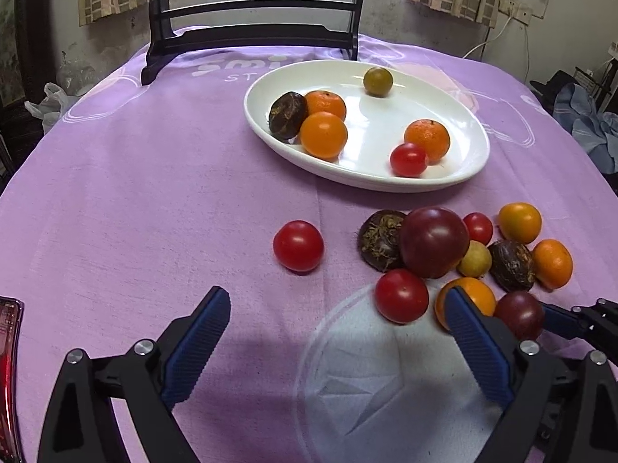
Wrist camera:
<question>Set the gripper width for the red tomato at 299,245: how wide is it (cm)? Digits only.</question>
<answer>3.1</answer>
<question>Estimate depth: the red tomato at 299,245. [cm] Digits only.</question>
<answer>16.0</answer>
